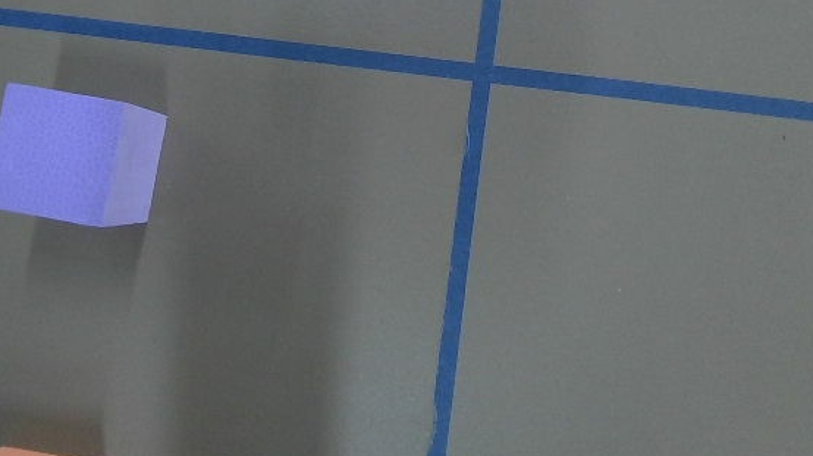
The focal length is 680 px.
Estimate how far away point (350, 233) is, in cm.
37.3
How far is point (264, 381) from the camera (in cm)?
37.0
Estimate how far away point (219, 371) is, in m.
0.372
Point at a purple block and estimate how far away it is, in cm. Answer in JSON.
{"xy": [72, 154], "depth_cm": 32.2}
